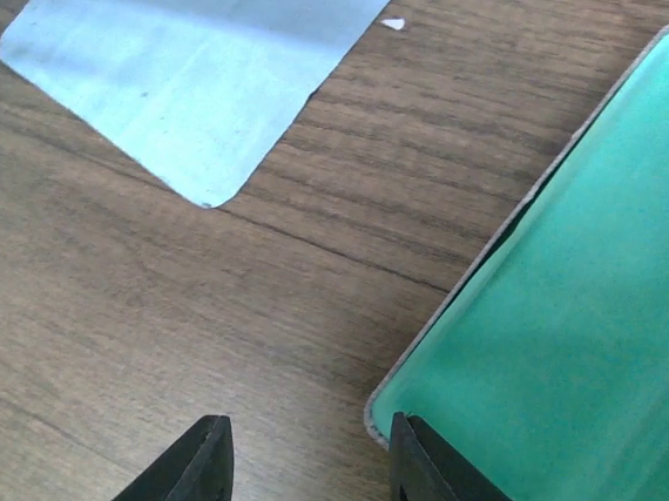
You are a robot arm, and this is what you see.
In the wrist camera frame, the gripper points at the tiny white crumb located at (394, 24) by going up.
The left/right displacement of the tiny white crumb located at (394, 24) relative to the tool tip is 0.032 m to the right.
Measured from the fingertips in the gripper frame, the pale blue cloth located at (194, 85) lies 0.047 m to the left, 0.065 m up and 0.128 m forward.
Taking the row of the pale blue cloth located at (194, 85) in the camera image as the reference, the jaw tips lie below it.
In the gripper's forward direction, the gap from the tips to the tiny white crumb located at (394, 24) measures 0.129 m.
